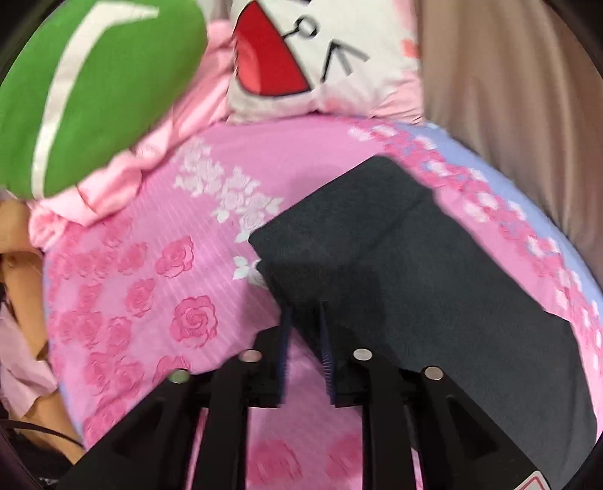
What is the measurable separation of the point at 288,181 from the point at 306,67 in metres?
0.186

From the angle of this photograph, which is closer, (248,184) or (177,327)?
(177,327)

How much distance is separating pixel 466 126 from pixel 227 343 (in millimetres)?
513

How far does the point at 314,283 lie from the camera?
0.140m

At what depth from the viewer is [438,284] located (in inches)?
5.41

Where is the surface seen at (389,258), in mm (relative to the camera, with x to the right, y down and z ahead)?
(56, 2, 143)

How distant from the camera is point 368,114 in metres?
0.336

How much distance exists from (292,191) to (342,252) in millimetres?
104

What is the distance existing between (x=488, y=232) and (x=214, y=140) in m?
0.381

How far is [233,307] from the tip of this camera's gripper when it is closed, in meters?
0.054

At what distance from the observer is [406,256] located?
0.144 m

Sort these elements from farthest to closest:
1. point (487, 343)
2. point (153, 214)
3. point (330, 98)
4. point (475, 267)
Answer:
point (330, 98) → point (153, 214) → point (475, 267) → point (487, 343)

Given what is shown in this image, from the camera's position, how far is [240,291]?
16.2 centimetres

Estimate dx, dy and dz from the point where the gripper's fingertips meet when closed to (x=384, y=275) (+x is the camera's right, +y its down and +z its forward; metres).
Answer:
(0.051, -0.022, 0.008)

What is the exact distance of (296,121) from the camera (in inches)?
12.48

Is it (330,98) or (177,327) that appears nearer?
(177,327)

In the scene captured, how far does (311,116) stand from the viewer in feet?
1.093

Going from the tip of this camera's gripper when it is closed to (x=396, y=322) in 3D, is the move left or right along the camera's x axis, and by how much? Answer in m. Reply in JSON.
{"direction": "right", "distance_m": 0.056}

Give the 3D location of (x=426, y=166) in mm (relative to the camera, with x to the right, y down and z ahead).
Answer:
(173, -123, 275)

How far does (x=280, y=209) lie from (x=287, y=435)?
0.180 m

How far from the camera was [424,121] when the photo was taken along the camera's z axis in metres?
0.373

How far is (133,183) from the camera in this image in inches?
8.45

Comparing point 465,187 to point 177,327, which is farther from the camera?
point 465,187

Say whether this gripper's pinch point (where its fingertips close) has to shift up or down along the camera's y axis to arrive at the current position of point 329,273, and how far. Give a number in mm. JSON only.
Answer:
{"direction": "up", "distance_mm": 23}

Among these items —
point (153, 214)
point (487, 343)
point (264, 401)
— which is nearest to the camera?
point (264, 401)

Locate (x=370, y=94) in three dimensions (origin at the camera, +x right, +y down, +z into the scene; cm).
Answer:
(10.7, -25.5, 29.5)

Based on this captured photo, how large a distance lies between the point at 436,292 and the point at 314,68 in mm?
315
